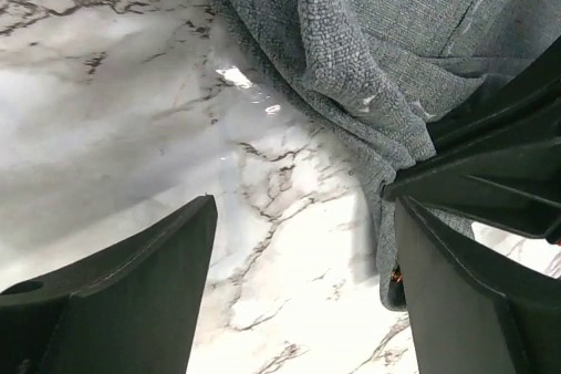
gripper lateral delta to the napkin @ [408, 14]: Right: 4.3cm.
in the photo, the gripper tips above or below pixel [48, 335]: Above.
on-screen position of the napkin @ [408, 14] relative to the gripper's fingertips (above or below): Above.
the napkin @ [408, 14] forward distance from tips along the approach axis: 8.1cm.
